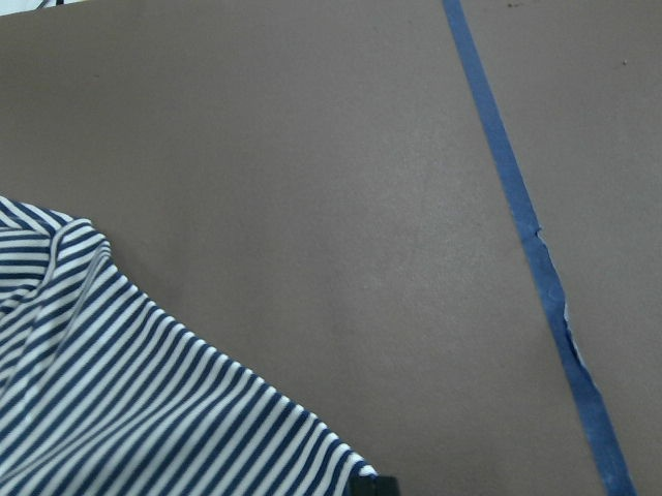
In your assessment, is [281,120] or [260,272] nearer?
[260,272]

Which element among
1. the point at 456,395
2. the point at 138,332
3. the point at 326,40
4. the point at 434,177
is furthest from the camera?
the point at 326,40

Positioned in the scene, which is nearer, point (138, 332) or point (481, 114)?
point (138, 332)

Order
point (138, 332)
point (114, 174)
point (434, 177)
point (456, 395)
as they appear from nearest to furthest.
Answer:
point (456, 395) < point (138, 332) < point (434, 177) < point (114, 174)

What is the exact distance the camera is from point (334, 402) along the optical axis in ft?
0.605

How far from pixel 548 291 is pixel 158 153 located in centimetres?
20.2

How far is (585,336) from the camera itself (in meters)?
0.186

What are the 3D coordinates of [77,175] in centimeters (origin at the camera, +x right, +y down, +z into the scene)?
(-13.5, -3.8, 25.4)

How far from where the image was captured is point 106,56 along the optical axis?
296 mm

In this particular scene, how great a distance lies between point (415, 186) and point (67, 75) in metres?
0.225

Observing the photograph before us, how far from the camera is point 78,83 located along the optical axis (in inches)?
11.31

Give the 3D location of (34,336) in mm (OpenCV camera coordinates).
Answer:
(-124, 38, 199)

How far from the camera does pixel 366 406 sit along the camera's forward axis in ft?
0.599

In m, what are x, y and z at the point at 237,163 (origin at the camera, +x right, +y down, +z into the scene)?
(-0.049, -0.042, 0.245)

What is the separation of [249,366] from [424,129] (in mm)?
143

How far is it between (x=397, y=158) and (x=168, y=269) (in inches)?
4.80

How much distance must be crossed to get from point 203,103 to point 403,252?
0.145 metres

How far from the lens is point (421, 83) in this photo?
258 mm

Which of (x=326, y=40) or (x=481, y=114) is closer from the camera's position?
(x=481, y=114)

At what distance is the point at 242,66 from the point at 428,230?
151mm

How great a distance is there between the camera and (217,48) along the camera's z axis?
0.289 meters

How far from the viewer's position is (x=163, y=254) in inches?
8.84

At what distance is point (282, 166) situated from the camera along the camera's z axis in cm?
24.2
